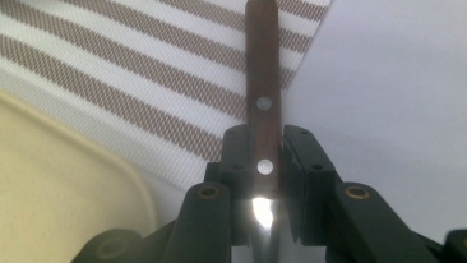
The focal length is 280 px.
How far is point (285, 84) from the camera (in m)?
0.127
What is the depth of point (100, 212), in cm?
10.3
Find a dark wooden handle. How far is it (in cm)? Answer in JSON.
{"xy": [260, 9], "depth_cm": 10.3}
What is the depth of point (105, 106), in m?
0.127
